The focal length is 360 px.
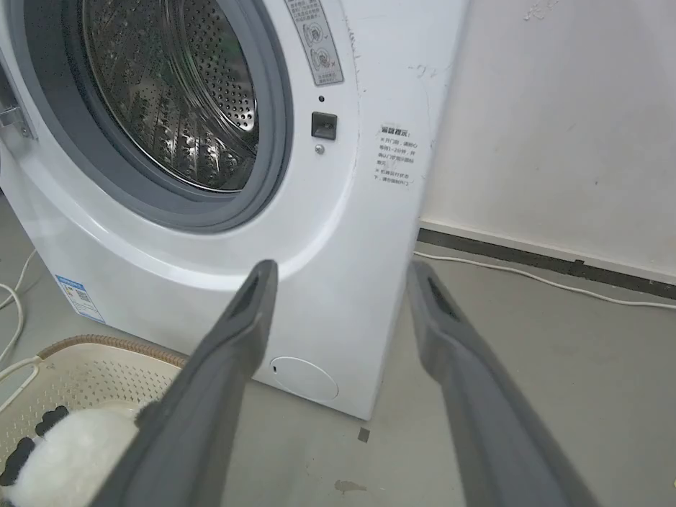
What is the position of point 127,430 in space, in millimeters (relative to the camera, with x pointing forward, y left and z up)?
(455, 279, -234)

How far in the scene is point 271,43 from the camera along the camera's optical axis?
0.280 m

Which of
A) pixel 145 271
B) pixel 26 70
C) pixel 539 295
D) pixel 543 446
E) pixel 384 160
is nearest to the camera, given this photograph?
pixel 543 446

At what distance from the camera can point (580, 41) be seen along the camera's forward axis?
0.604m

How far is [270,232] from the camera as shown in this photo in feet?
1.325

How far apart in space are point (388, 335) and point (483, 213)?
562mm

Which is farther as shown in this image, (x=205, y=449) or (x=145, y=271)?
(x=145, y=271)

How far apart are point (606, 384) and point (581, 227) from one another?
13.28 inches

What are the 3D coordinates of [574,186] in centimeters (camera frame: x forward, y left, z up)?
(74.8, -50.3, 14.2)

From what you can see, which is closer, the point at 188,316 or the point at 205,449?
the point at 205,449

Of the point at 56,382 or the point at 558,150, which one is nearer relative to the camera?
the point at 56,382

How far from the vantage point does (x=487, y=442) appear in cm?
6.4

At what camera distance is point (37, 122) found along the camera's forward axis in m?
0.422

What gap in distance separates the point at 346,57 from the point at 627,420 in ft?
2.451

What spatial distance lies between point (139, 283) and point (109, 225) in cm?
9.6

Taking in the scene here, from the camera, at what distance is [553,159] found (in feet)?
2.403

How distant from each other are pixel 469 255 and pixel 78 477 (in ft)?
2.858

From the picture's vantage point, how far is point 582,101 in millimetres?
656

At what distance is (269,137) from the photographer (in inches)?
12.83

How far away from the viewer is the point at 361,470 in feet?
1.753

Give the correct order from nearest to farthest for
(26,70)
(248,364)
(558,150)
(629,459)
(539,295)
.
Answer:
1. (248,364)
2. (26,70)
3. (629,459)
4. (558,150)
5. (539,295)

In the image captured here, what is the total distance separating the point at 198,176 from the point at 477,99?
1.855 ft

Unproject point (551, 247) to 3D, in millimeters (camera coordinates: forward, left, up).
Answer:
(841, -506, 15)
